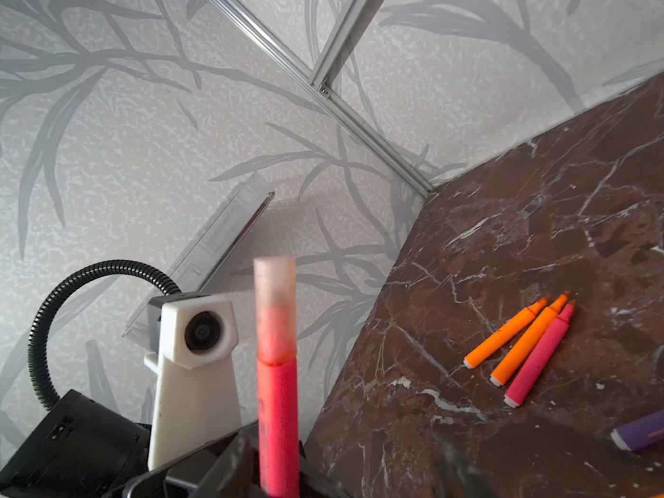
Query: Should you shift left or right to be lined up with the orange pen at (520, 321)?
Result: right
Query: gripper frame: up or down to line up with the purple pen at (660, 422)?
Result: down
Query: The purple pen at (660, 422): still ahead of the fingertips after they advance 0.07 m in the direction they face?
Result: yep
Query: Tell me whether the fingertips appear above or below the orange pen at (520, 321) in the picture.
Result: below
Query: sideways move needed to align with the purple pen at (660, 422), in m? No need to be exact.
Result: right by 0.23 m
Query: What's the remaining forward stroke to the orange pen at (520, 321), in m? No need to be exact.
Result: 0.24 m
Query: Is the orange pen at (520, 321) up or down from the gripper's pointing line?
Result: down
